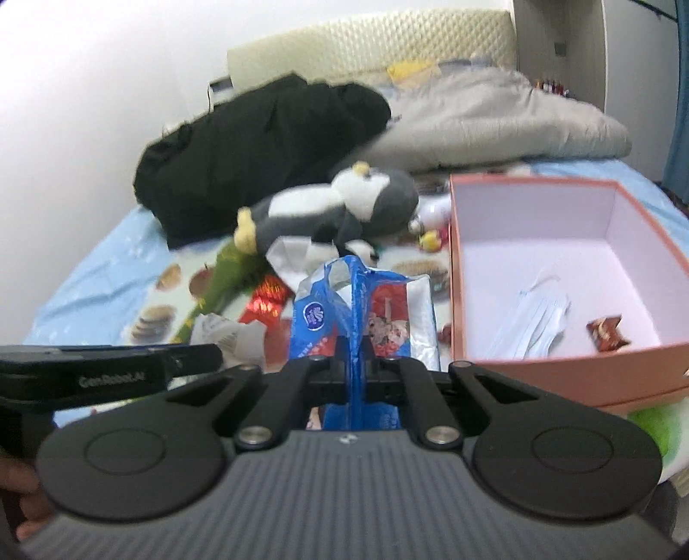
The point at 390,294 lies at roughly 6.3in from the camera.
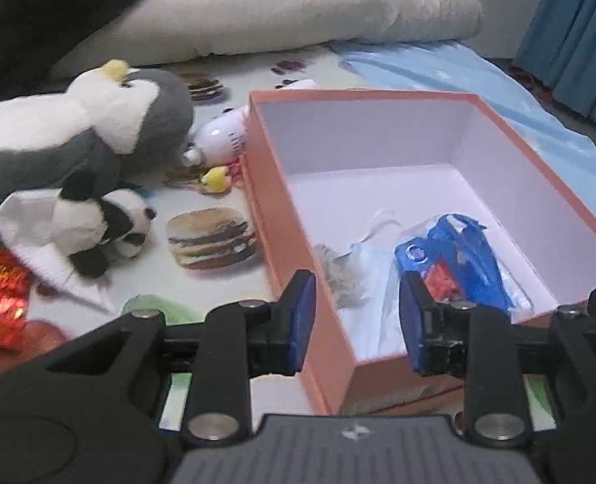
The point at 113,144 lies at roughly 19.3in from the camera.
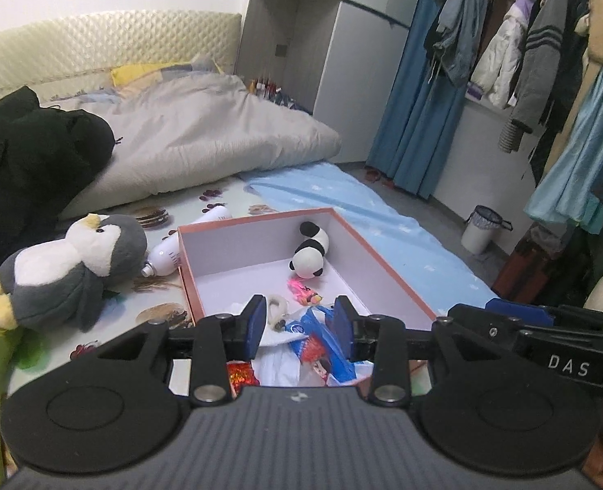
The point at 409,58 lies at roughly 76.0in from the camera.
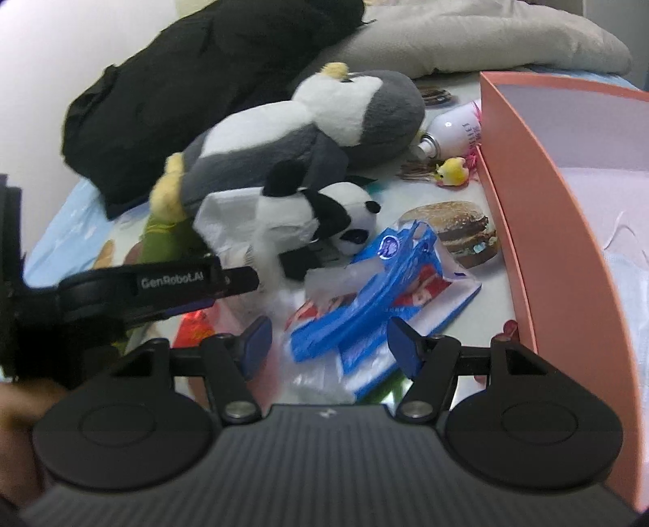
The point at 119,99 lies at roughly 15.9in from the camera.
